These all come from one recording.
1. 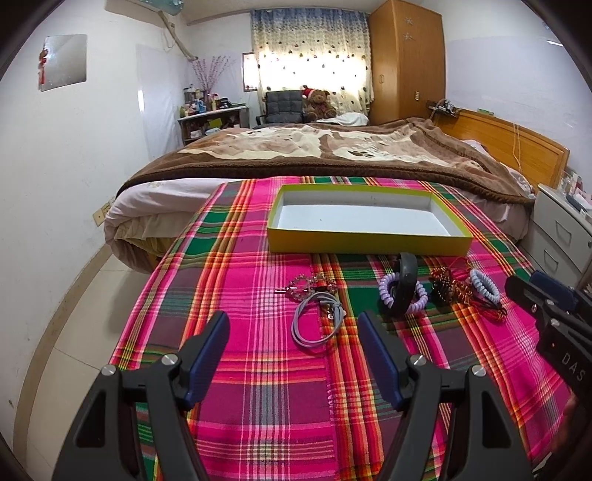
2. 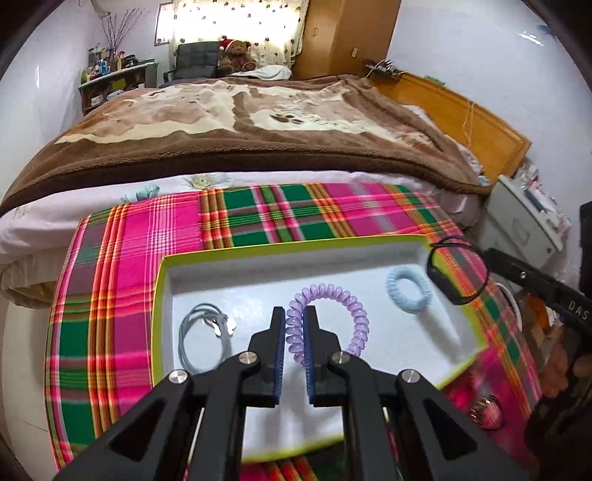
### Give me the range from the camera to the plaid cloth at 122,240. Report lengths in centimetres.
About 19.7 cm.

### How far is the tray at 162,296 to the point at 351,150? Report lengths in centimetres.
About 45.7 cm.

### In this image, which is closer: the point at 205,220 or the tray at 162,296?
The tray at 162,296.

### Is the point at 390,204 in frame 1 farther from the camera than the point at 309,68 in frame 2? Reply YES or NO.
NO.

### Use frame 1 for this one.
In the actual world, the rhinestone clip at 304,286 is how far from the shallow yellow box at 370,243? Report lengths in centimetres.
About 9.6 cm.

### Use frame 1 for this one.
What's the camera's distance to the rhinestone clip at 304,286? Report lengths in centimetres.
About 22.1 cm.

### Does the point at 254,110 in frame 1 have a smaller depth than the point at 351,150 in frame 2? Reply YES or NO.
NO.

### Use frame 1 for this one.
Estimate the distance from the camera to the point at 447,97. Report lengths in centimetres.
About 137.9 cm.

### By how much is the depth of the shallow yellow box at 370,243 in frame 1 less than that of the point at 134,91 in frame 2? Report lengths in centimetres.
65.0 cm.

